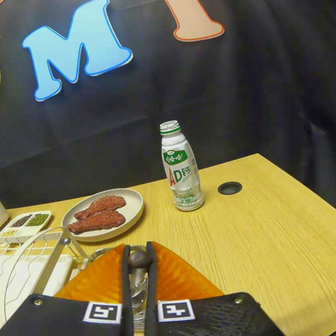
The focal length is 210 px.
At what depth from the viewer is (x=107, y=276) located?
94mm

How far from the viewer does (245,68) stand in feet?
1.665

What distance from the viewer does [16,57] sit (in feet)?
1.555

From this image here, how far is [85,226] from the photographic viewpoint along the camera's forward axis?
1.316 ft

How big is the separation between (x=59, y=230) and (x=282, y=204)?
0.465 meters

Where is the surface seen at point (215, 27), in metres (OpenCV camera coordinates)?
(0.148, -0.435, 0.457)

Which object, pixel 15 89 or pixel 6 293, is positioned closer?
pixel 6 293

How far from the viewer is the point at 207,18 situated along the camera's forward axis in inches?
17.54

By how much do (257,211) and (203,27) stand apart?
1.730 feet

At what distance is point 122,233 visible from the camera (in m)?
0.377

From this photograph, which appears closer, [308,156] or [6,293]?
[6,293]

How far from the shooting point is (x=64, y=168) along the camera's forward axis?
23.84 inches

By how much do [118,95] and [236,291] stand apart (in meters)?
0.540

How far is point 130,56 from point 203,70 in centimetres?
19.5

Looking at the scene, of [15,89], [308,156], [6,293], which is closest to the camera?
[6,293]

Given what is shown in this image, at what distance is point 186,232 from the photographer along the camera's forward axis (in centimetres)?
33.7

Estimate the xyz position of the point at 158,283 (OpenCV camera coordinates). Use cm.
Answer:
(-0.2, 6.5, 9.2)
